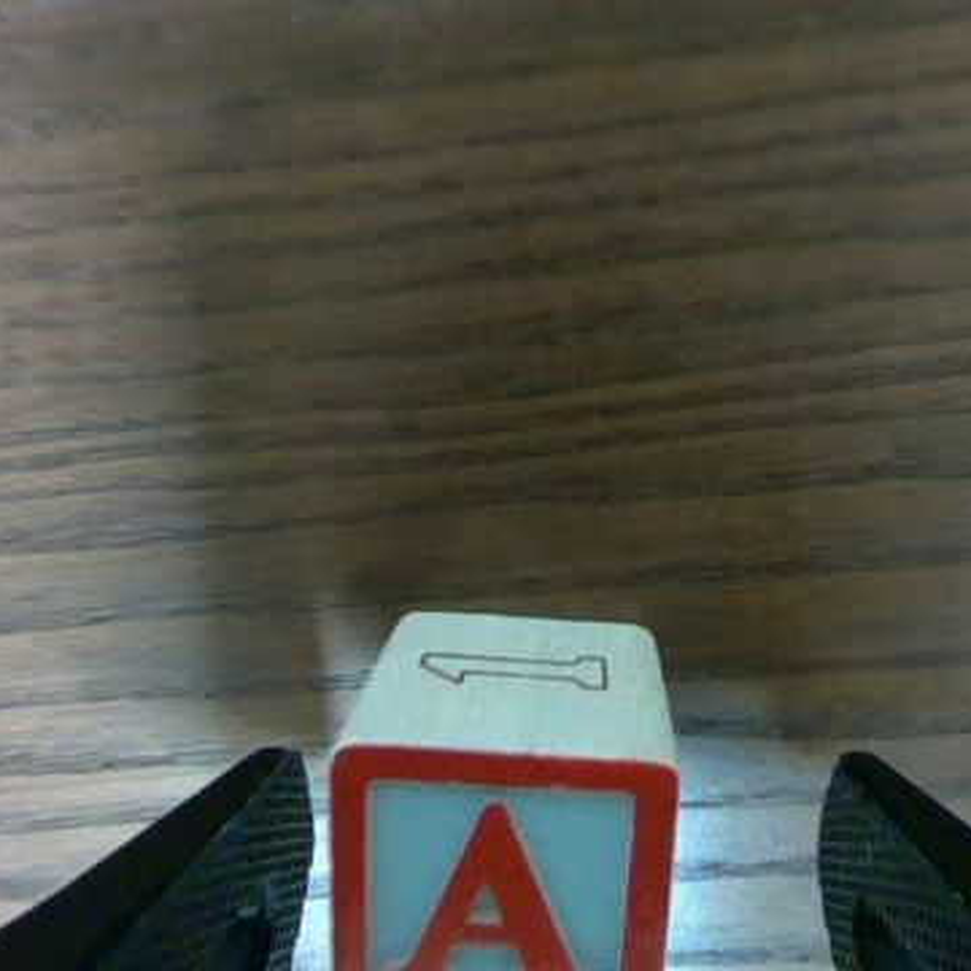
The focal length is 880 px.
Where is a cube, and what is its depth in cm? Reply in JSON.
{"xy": [505, 751], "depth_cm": 7.4}
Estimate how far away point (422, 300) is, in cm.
9.4
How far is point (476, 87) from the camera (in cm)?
8.9
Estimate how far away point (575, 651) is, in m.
0.093
